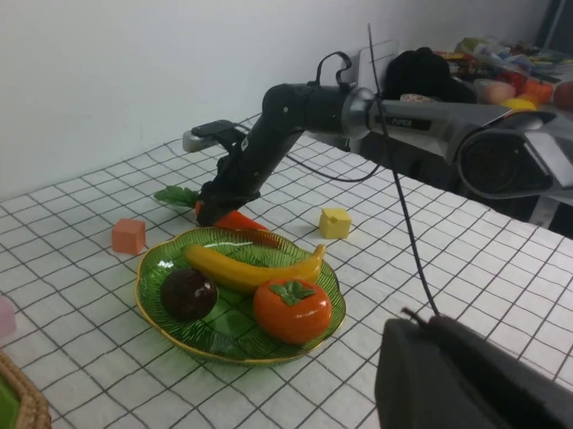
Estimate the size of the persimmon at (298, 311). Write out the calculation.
Physical span ≈ 8.4 cm
Endpoints: (254, 309), (331, 313)
Span in the image = √((331 - 254)² + (313 - 309)²) = 77 px
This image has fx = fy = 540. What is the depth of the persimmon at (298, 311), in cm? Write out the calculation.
Depth = focal length · physical span / span in the image = 540 · 8.4 / 77 = 58.9 cm
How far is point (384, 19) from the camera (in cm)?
138.7
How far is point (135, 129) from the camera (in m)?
0.972
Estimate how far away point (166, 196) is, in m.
0.864
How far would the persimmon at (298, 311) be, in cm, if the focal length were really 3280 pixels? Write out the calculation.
Depth = focal length · physical span / span in the image = 3280 · 8.4 / 77 = 357.8 cm
